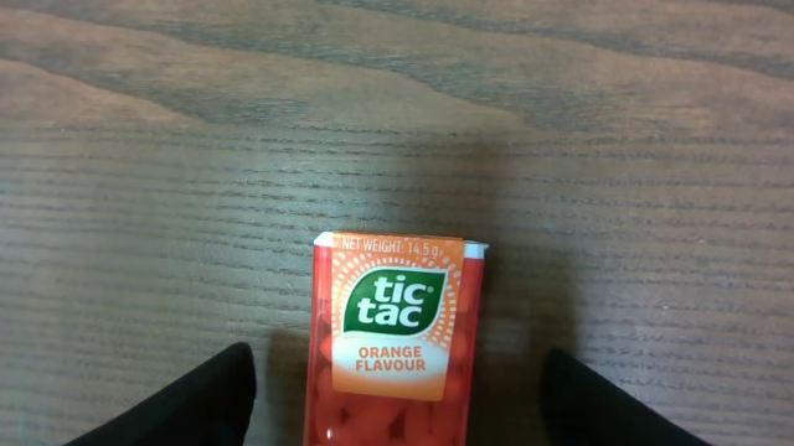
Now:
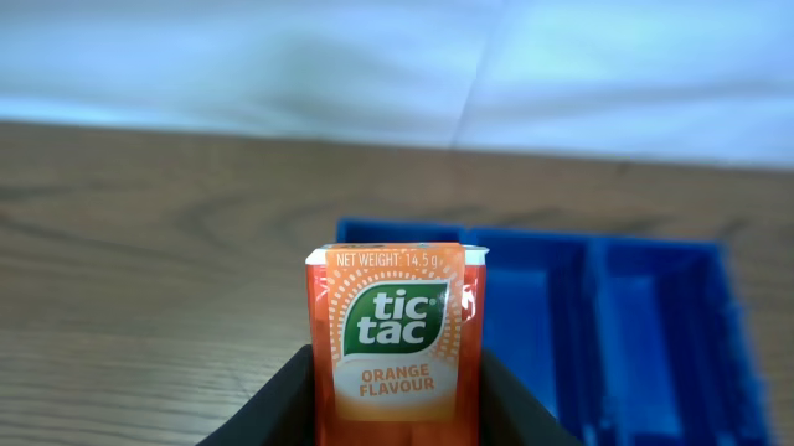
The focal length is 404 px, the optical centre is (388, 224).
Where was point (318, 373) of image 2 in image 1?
on the gripper
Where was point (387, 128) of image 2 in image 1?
out of view
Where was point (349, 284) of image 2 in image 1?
moved
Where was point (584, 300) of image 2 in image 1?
out of view
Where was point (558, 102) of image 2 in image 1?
out of view
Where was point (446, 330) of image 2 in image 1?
moved
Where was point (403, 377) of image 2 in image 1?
moved
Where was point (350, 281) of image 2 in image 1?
moved
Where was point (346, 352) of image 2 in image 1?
moved
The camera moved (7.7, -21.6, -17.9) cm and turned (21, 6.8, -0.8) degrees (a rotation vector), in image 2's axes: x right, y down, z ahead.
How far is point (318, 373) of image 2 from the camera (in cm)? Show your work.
In image 1: it moves with the camera, so can't triangulate
Depth by eye ≈ 8.0 cm
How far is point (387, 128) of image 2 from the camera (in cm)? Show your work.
In image 1: out of view, so can't triangulate
Depth by eye ≈ 37.8 cm
